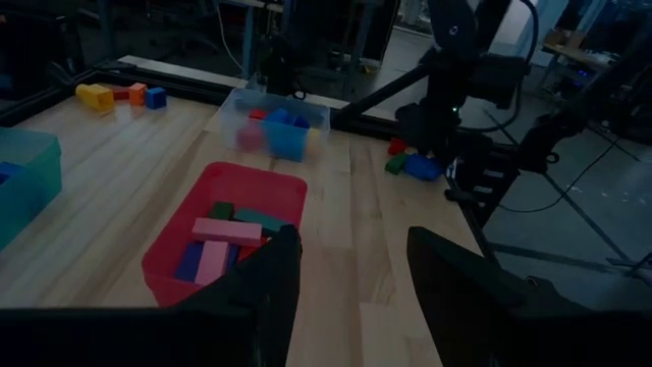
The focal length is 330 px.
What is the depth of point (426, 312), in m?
0.092
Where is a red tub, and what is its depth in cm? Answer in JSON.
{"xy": [268, 192], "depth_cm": 43.3}
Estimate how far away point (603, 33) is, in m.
4.383
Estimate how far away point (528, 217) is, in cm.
230.2
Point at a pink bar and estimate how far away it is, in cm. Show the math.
Position in the image: (240, 233)
Endpoints: (193, 229), (260, 235)
Size in the image = √((260 - 193)² + (235 - 229)²) = 67 px
Real size ≈ 7.5 cm
Depth = focal length · real size / size in the image = 330 · 7.5 / 67 = 36.9 cm
